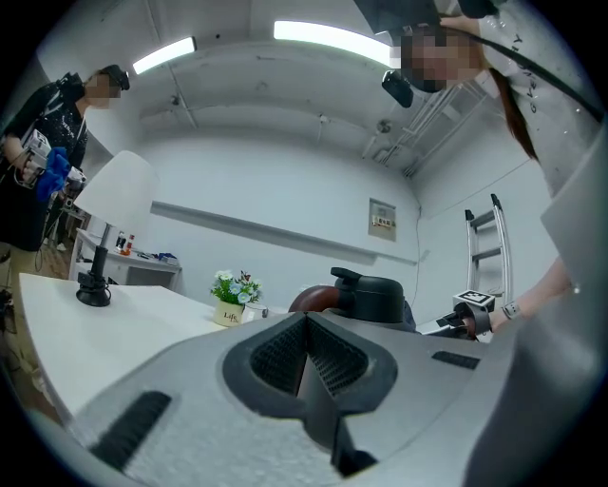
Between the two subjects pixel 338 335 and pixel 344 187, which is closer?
pixel 338 335

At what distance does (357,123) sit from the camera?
67.10 inches

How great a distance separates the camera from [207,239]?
160.6cm

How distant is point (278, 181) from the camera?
1.80 m

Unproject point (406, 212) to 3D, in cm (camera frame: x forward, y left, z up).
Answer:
(199.9, -163.2, 47.1)

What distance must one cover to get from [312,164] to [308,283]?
1.66 metres

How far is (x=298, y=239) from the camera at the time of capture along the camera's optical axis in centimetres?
176.5

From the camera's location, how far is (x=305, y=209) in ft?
5.74

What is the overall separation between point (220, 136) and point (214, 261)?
6.709ft

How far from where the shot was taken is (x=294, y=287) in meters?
1.63

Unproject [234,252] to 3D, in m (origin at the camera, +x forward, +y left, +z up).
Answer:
(1.623, 0.844, -0.128)

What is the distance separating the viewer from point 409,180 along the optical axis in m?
2.21

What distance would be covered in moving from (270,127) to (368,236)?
2303mm

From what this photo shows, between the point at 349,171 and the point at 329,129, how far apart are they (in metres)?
0.75

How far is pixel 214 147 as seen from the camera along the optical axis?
5.941 ft

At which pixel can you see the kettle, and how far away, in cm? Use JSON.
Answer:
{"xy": [375, 295], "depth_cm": 13.9}

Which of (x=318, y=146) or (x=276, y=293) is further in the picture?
(x=318, y=146)

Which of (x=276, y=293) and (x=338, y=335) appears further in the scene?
(x=276, y=293)
